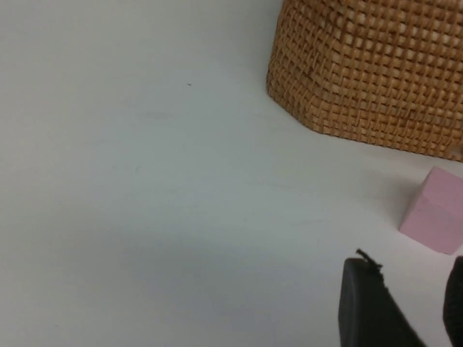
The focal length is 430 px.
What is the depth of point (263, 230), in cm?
25.7
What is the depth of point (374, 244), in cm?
26.5
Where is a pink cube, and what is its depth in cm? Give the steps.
Location: (442, 209)
Edge pixels: (426, 246), (462, 179)
Size in the image = sqrt((462 - 426)**2 + (246 - 179)**2) = 76 px
True size ~ 4.7 cm
Distance = focal length * true size / size in the image = 430 * 4.7 / 76 = 26.6 cm
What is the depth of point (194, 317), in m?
0.211
